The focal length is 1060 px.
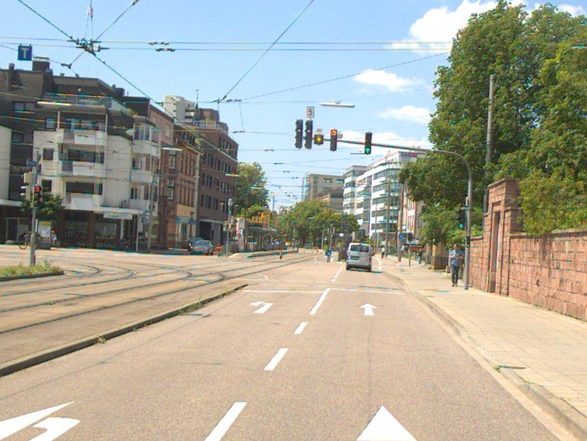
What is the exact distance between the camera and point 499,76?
5234 cm

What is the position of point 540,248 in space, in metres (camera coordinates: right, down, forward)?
(6.79, 0.72, 28.75)

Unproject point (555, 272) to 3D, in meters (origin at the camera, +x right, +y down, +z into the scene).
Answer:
(6.58, 1.25, 26.26)

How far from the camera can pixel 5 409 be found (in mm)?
10084

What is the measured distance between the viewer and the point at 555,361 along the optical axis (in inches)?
574

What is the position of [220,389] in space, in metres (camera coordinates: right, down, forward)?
(-0.78, 1.75, 11.57)

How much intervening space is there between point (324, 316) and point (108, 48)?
765 centimetres

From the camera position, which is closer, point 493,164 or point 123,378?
point 123,378

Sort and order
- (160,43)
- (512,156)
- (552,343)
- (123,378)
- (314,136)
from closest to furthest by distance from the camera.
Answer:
(123,378) < (552,343) < (160,43) < (314,136) < (512,156)

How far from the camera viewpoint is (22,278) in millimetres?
35234

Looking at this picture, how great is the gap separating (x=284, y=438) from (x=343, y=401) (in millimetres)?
2174

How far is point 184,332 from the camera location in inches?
768

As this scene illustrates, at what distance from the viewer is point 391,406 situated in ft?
33.8

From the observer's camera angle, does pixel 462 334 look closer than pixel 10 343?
No

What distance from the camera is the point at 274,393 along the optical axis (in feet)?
36.5

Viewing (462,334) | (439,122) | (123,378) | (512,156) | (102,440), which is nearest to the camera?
(102,440)

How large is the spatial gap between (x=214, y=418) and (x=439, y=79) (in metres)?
48.4

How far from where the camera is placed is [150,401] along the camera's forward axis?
35.1ft

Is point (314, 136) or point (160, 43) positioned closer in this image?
point (160, 43)

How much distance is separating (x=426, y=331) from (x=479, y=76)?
36.0 m

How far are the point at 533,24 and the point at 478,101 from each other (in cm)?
489

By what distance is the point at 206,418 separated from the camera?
9.56 metres

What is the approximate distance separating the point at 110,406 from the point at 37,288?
21068 millimetres
